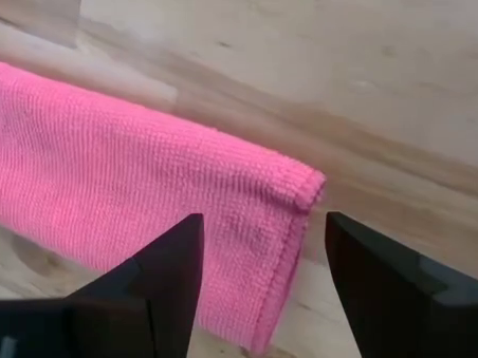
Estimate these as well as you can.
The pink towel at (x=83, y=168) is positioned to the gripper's left.
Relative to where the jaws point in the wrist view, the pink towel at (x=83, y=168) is 0.4 in up.
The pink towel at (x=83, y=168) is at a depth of 5.2 in.
